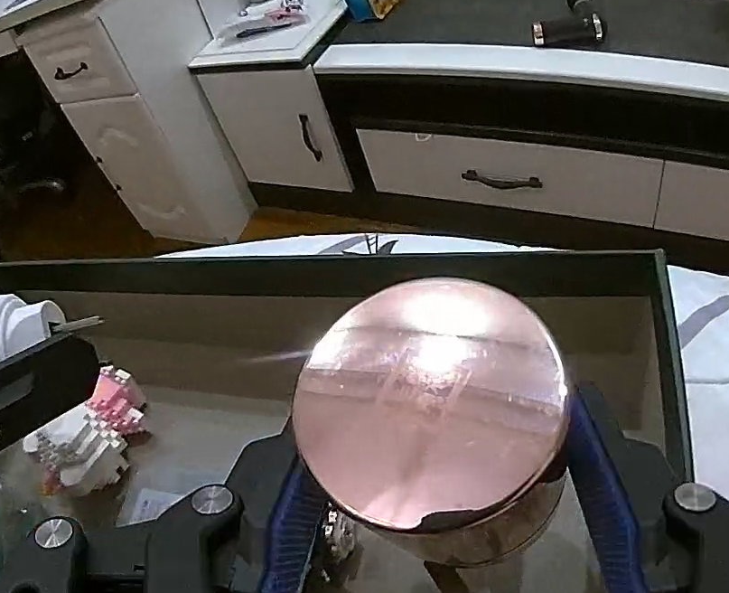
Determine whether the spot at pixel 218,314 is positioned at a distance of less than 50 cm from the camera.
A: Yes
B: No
A
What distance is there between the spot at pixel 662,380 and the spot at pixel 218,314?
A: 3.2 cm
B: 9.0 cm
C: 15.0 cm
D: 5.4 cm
C
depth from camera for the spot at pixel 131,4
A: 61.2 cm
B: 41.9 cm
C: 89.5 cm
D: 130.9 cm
C
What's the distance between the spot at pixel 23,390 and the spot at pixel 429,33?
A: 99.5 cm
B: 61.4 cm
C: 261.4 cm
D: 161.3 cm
A
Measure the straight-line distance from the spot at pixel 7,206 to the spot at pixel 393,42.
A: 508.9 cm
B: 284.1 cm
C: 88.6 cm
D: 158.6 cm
D
